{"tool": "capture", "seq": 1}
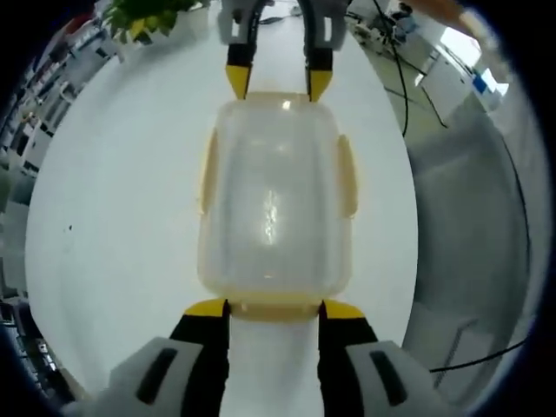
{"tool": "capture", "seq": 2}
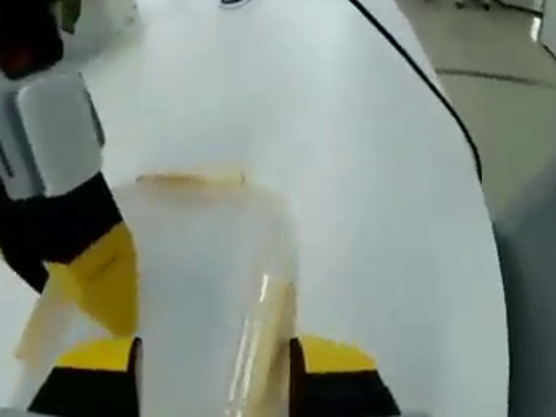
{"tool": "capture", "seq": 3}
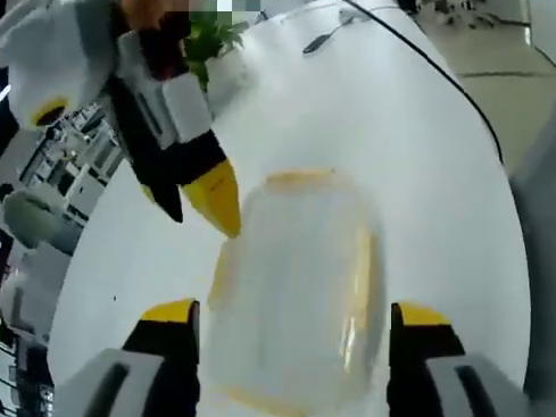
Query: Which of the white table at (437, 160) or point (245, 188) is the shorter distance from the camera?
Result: white table at (437, 160)
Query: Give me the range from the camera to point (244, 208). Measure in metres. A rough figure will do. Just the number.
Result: 0.32
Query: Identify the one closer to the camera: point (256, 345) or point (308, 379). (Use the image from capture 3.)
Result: point (308, 379)
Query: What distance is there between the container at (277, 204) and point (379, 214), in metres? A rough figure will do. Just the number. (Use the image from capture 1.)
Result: 0.13
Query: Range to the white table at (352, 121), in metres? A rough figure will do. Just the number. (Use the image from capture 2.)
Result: 0.30
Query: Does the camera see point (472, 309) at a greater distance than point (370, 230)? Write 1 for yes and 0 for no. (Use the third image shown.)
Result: 0
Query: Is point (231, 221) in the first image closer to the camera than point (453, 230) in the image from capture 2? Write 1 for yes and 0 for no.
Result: 1
